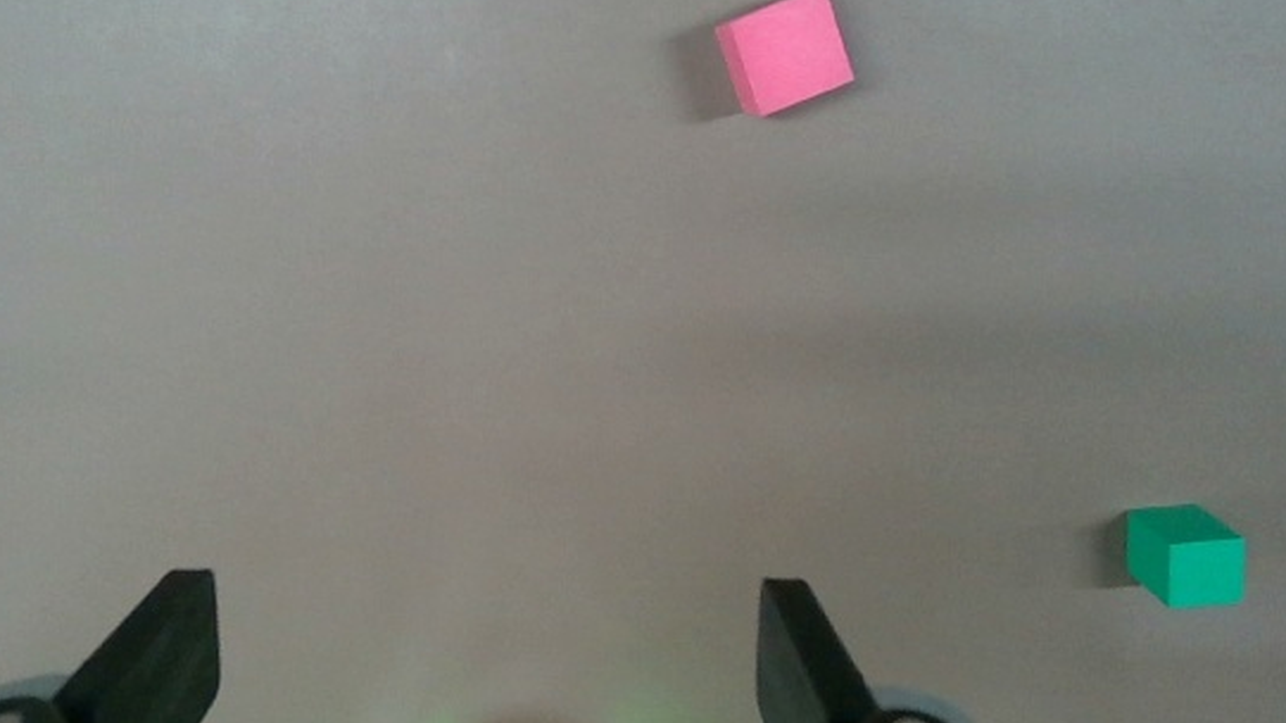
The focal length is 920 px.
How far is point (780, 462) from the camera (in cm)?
66.7
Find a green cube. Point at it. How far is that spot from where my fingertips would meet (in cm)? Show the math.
Where the fingertips would meet: at (489, 630), depth ≈ 16.4 cm
Green cube: at (1187, 555), depth ≈ 62.0 cm
Ahead = object depth - fingertip depth = 62.0 - 16.4 = 45.6 cm
Right of the fingertips ≈ 44.5 cm
Down from the fingertips ≈ 12.4 cm
Distance = √(ahead² + right² + down²) = √(45.6² + 44.5² + 12.4²) = 64.9 cm
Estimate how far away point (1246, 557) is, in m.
0.670
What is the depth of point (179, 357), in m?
0.666
